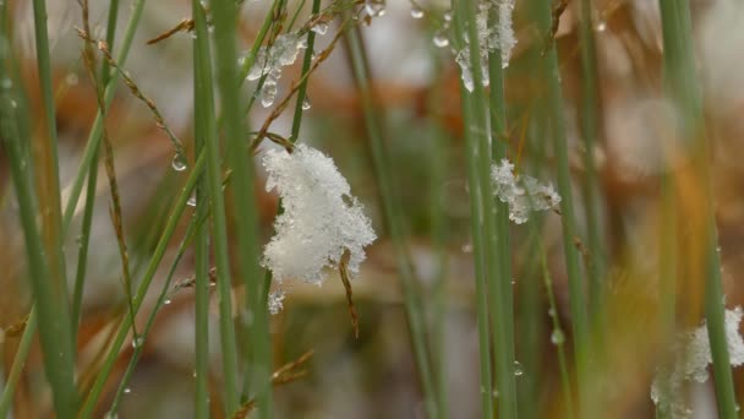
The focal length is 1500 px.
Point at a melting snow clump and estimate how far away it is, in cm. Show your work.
Location: (312, 217)
Endpoints: (300, 145), (322, 281)
Size in the image = √((322 - 300)² + (281 - 145)²) = 138 px
Physical size ≈ 2.8 cm
Depth = focal length · physical size / size in the image = 1500 · 2.8 / 138 = 30.4 cm
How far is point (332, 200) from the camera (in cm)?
30.5
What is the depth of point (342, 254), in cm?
30.5
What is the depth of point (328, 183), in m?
0.307
